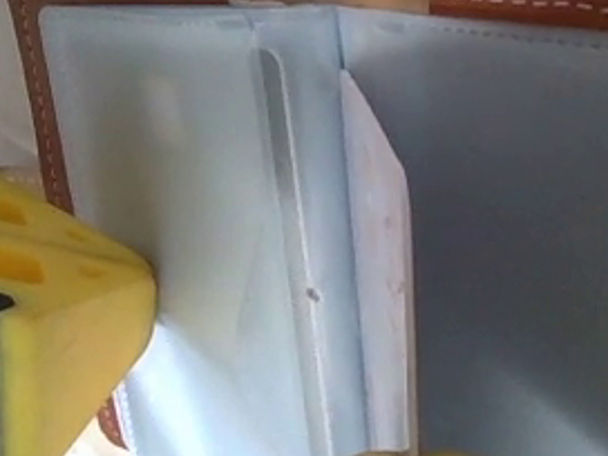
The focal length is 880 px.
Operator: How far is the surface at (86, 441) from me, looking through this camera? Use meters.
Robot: 0.223 m.
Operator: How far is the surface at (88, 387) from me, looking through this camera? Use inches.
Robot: 5.8 in.
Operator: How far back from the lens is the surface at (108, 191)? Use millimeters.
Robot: 165 mm.
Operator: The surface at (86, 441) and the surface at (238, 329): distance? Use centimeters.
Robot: 9.2 cm.
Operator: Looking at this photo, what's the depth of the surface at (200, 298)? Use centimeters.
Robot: 15.3 cm.
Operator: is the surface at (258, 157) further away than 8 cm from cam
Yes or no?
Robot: Yes.
